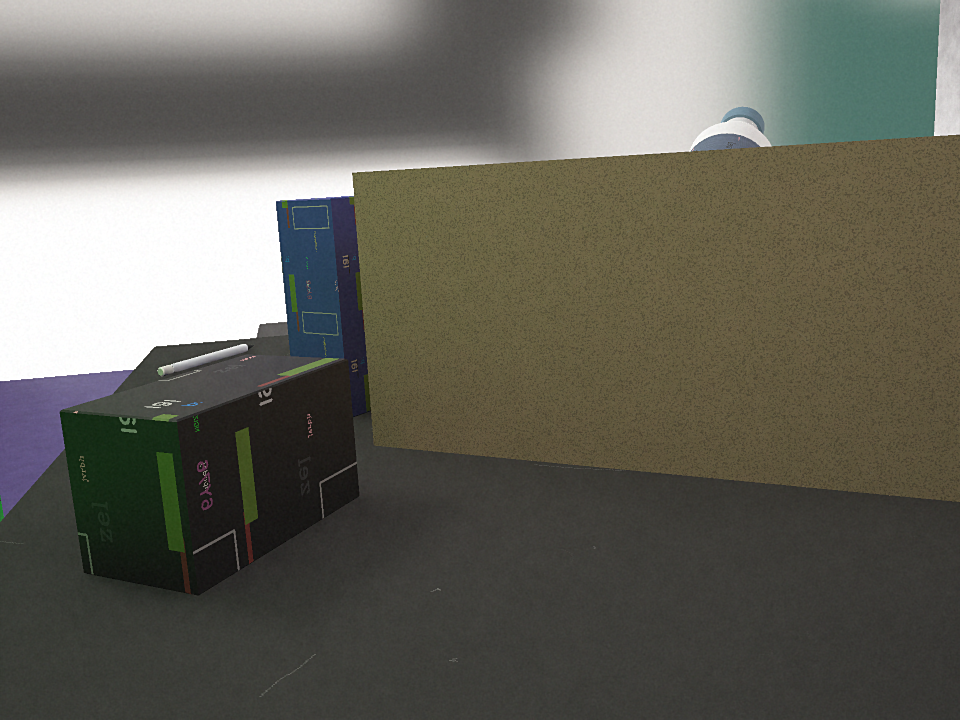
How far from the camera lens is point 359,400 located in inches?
25.19

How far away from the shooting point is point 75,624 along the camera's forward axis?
348mm

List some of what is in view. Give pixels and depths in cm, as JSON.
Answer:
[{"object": "pen", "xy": [203, 359], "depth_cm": 86.2}]

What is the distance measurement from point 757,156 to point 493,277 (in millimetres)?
156

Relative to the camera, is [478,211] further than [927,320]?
Yes

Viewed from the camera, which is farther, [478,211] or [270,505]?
[478,211]

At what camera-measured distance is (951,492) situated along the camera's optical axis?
1.387ft

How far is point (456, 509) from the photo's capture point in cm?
44.7

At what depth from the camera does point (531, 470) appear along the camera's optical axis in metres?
0.501

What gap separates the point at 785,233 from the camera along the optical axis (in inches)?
17.00

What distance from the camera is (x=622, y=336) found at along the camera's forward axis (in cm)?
47.9

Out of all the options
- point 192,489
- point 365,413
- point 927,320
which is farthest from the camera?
point 365,413

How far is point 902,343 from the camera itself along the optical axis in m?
0.419

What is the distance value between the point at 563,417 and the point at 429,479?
0.273 ft

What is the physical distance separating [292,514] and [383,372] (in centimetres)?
14.9

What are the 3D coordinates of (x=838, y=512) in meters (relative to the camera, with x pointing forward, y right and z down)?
(0.417, 0.168, 0.072)

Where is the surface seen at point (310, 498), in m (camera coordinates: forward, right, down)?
(0.433, -0.083, 0.067)

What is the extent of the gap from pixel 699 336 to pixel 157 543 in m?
0.278
